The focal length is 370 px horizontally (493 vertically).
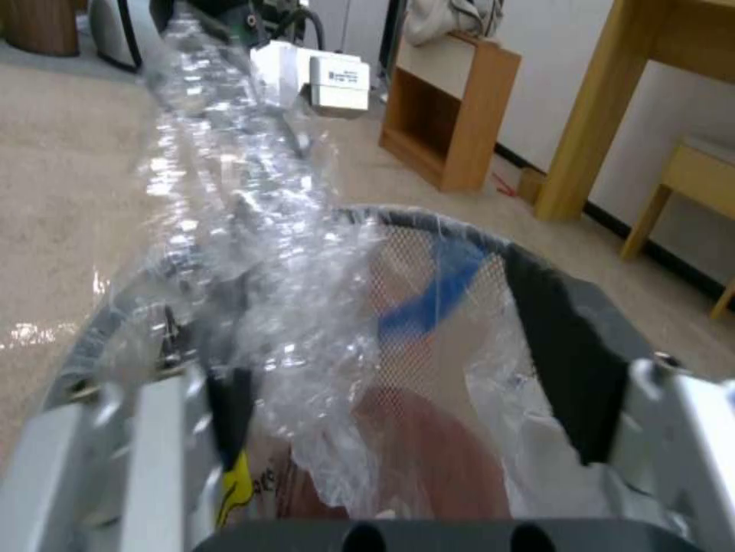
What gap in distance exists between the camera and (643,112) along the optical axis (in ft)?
5.447

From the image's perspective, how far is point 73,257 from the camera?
2.294 ft

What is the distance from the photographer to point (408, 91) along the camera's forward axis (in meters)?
1.660

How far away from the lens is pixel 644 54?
4.948 ft

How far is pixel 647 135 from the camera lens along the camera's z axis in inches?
65.17

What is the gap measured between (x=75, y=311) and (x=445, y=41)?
132.1 cm

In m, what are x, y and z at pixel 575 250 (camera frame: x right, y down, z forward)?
(0.825, -0.084, 1.458)

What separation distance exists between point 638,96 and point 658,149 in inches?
8.14

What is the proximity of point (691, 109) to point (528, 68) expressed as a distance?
82.1 centimetres

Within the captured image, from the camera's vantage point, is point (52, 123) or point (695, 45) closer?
point (52, 123)

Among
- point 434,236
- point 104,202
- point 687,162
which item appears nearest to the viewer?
point 434,236

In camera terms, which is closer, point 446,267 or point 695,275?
point 446,267

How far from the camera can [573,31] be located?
192.0 cm

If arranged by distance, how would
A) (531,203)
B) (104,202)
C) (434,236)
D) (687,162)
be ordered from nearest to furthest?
(434,236) → (104,202) → (687,162) → (531,203)

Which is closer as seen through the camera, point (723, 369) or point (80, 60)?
point (723, 369)

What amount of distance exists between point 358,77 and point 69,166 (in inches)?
39.63

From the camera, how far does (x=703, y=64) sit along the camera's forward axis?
1.406 m

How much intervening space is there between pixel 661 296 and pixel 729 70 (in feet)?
2.193

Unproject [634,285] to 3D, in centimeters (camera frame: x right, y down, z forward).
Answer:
(99.2, 1.9, 136.3)

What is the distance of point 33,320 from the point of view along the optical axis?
1.885 ft

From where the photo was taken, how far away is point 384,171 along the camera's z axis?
1.518 m

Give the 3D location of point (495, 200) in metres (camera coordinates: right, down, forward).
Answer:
(0.574, -0.258, 1.642)

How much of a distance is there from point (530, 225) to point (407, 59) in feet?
2.375
